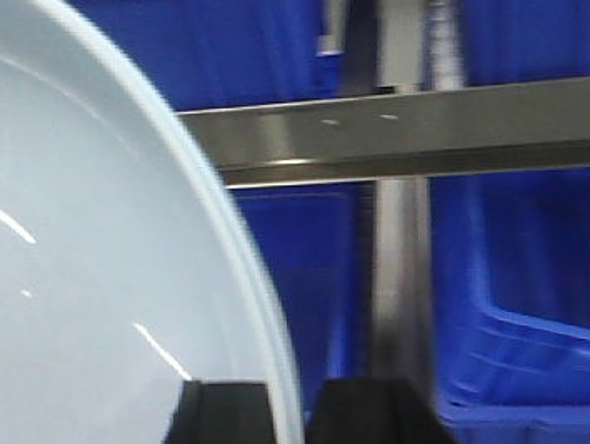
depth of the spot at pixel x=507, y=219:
137.3 centimetres
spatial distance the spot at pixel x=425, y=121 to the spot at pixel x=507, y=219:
61.6 centimetres
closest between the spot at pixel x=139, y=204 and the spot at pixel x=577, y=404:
the spot at pixel x=139, y=204
